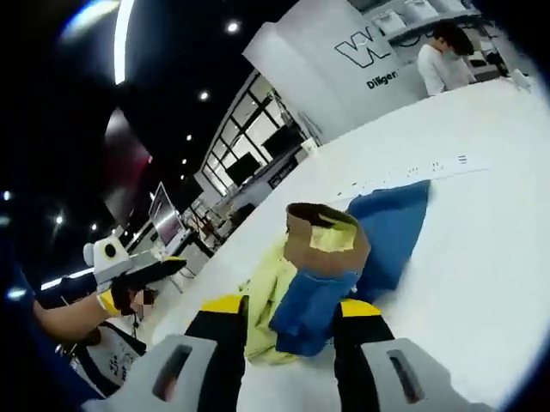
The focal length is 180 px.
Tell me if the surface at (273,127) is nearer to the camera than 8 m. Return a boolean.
true
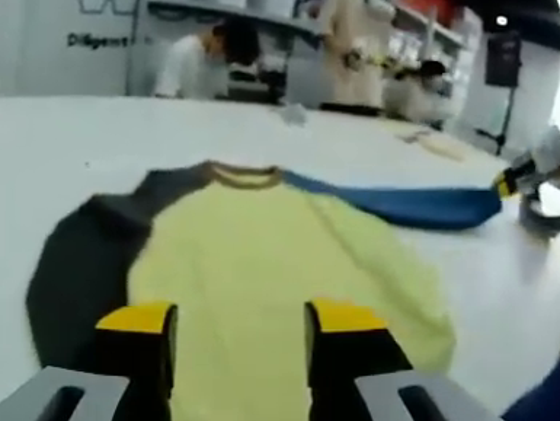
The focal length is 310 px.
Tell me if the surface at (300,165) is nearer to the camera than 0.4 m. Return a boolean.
false
